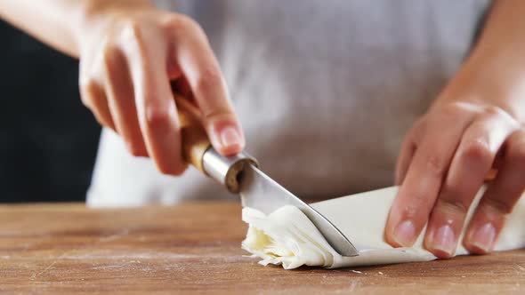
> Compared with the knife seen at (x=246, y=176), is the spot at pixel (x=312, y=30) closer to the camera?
No.
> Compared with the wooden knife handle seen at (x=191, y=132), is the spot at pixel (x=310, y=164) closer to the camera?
No.
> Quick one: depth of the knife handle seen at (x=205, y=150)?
49.4 cm.
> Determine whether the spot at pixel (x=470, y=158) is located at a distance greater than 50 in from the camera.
No.
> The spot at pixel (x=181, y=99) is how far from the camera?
52.4 cm.
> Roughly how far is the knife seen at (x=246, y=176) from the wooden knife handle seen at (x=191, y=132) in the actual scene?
4.5 cm.
